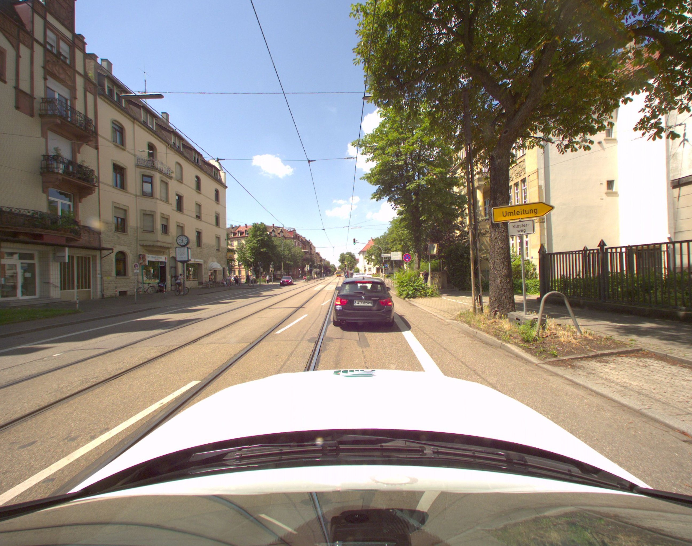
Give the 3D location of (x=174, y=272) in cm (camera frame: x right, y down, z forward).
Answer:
(-1889, 6, 2778)

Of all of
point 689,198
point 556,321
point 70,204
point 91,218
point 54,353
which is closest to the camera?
point 54,353

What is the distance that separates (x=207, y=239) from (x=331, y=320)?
32.3 metres

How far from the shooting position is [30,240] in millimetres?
14034

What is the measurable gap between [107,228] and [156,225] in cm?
389

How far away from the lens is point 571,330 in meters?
5.65

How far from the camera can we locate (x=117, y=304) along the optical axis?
15.8 m

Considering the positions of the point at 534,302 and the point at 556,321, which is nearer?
the point at 556,321

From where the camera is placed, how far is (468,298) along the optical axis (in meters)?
13.5

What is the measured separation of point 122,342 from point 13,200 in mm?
15819

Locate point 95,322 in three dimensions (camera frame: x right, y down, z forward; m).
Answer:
(-10.22, 2.01, 10.37)

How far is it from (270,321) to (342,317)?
3082 mm

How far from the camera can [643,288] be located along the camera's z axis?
25.0ft

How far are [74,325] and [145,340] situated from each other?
21.0ft

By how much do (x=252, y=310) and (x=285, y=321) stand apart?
3.60m

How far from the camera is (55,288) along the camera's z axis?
625 inches

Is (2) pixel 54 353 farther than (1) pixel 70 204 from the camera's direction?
No

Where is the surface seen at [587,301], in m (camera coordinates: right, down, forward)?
(8.07, 1.02, 8.82)

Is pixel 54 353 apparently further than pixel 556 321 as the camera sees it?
No

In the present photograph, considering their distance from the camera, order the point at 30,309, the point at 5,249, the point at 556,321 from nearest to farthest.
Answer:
the point at 556,321, the point at 30,309, the point at 5,249

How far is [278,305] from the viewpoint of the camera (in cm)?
1308

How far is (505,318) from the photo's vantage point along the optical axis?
263 inches

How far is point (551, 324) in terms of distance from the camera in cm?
615
